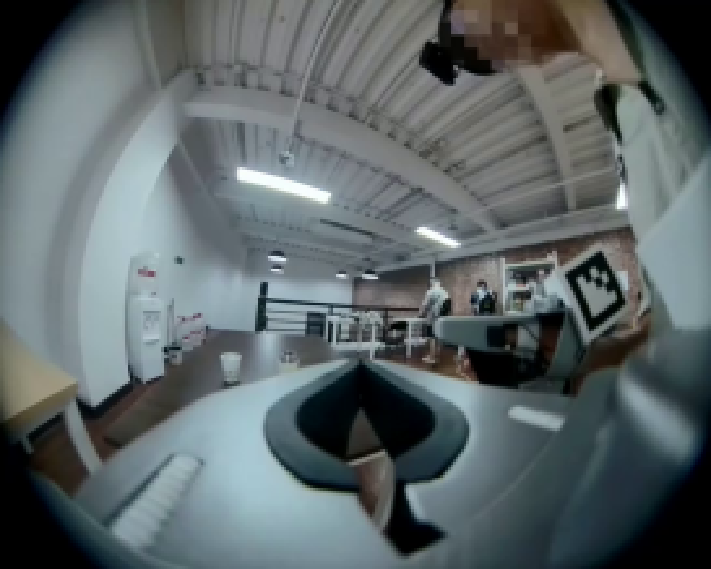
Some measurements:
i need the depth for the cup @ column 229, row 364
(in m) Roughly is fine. 0.5
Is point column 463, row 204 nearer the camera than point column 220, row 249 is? yep
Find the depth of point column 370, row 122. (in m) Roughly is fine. 1.4
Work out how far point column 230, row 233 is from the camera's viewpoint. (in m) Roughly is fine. 3.5
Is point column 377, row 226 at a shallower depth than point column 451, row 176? nope
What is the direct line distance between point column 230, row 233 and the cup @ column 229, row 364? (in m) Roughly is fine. 4.4
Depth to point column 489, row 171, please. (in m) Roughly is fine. 1.7
